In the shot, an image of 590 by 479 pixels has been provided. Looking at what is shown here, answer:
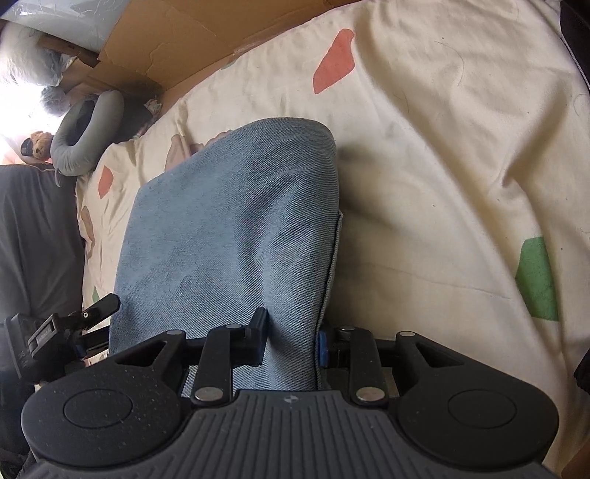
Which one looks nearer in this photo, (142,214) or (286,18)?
(142,214)

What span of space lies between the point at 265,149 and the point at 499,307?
0.146 metres

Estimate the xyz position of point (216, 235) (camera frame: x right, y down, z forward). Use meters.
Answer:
(-0.046, -0.009, 0.162)

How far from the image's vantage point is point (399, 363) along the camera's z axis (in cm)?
7.6

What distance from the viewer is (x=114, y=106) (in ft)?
1.644

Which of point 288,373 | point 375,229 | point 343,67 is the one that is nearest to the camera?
point 288,373

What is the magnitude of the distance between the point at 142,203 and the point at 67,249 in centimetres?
66.0

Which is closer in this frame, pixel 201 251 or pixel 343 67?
pixel 201 251

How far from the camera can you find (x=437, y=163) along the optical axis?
0.420 ft

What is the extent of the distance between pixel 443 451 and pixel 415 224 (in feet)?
0.417

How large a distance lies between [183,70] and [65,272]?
0.666m

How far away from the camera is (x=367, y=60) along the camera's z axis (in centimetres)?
17.4

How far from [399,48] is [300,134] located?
132 millimetres

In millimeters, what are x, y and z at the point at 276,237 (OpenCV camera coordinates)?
(-7, -6, 129)

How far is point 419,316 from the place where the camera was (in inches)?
5.28

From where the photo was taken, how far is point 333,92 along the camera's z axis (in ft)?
0.669

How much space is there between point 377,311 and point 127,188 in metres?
0.549

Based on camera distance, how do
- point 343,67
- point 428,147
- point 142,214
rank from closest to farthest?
point 428,147
point 343,67
point 142,214

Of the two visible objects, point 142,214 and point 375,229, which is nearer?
point 375,229

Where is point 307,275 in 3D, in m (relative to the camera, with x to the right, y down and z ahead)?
(0.006, 0.011, 0.115)

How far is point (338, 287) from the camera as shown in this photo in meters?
0.170

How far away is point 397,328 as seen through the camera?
0.463ft

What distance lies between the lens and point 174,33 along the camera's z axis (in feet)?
1.116
